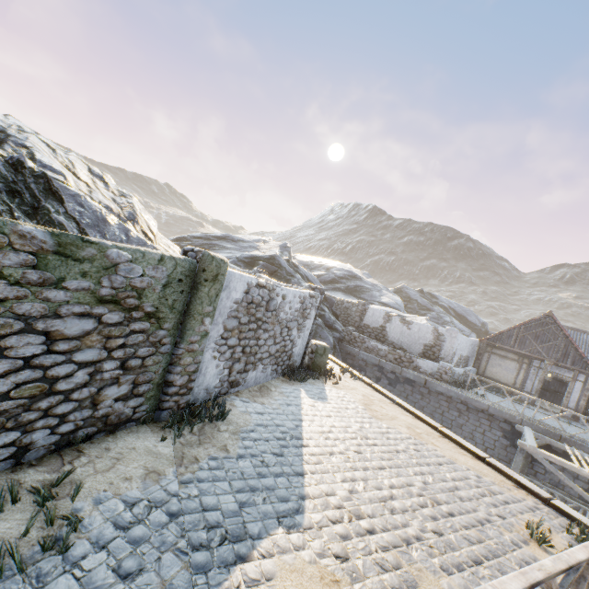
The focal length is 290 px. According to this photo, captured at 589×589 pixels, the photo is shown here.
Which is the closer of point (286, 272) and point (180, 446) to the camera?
point (180, 446)

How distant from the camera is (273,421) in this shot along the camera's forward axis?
666cm

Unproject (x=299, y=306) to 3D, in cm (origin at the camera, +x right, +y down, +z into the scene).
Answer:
(16, 40, 956)

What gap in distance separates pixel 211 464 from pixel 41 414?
7.94 ft

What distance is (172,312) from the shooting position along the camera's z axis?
16.6 feet

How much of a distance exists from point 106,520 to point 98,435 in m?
1.56

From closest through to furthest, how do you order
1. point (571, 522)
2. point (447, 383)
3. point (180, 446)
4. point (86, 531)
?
point (86, 531)
point (180, 446)
point (571, 522)
point (447, 383)

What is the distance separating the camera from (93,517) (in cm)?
330

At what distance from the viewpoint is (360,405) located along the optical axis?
9.39m

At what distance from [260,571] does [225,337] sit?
412 cm

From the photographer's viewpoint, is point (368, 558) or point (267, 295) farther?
point (267, 295)

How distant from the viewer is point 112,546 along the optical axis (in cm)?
307

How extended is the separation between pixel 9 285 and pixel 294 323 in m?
7.25

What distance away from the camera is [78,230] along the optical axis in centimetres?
566

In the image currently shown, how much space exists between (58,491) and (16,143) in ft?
35.4

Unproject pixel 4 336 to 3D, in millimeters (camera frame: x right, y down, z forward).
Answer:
(-3143, 453, 3188)

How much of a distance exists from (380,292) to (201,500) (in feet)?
108

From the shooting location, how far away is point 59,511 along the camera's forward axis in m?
3.26

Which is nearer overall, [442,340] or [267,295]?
[267,295]

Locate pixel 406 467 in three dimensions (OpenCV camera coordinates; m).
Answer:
(2.45, 3.78, 6.45)

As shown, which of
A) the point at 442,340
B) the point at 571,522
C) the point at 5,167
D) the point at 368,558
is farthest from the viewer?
the point at 442,340

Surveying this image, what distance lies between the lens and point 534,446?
11297mm

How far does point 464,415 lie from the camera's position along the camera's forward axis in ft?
51.9
